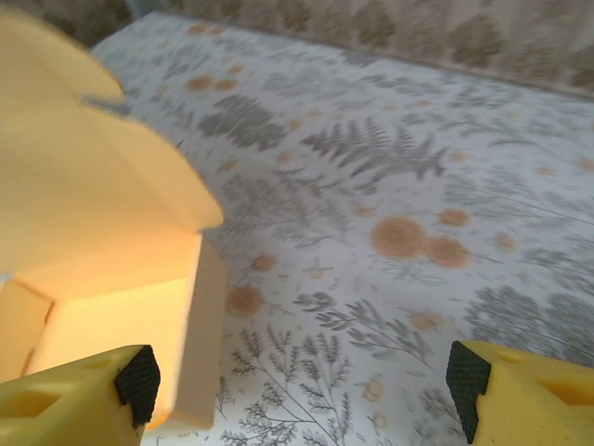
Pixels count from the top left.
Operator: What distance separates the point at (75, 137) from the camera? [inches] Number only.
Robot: 6.3
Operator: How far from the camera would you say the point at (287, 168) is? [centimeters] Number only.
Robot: 38.7
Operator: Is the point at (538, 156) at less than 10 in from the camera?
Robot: No
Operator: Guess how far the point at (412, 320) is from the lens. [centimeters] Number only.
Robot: 27.2
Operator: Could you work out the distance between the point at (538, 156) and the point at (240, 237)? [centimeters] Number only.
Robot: 30.5
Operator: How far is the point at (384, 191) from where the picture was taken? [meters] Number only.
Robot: 0.352
